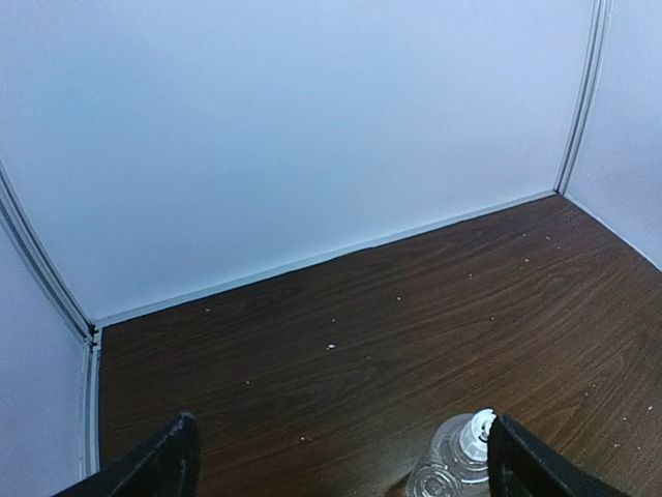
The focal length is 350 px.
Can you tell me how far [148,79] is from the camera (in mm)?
361

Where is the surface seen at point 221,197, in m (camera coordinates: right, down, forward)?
(-0.180, -0.094, 0.503)

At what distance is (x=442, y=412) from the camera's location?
0.394m

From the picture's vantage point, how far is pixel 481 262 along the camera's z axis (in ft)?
1.995

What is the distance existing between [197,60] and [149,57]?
64 mm

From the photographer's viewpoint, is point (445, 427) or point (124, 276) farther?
point (124, 276)

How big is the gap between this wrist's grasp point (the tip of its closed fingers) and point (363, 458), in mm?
316

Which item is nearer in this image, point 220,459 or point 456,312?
point 220,459

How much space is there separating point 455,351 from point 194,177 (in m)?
0.450

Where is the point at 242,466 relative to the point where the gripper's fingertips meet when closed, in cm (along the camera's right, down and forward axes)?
(-11.5, 18.8, 25.3)

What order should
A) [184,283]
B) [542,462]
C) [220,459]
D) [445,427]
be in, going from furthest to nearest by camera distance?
[184,283], [220,459], [445,427], [542,462]

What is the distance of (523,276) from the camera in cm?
57.4

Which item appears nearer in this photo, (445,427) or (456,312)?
(445,427)

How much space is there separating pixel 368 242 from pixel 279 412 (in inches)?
14.35

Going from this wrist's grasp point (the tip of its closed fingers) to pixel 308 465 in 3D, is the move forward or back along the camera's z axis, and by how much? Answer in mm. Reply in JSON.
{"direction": "forward", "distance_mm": 256}

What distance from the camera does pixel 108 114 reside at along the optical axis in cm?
36.1

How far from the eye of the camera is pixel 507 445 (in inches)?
3.10

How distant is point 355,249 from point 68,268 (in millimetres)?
511

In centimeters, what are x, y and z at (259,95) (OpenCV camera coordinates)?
(-11.2, -22.6, 43.8)

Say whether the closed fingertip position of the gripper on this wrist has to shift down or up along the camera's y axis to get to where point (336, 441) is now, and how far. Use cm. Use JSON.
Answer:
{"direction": "down", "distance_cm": 16.2}

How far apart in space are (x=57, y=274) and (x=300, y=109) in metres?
0.472

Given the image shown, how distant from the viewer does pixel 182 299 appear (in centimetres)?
55.6

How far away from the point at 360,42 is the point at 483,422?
1.625 feet

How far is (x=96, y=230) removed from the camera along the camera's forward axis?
17.30 inches

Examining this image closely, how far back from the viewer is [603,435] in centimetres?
33.3

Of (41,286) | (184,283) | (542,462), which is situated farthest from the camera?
(184,283)

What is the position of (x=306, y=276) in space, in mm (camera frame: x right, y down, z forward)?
(-57, 30, 591)
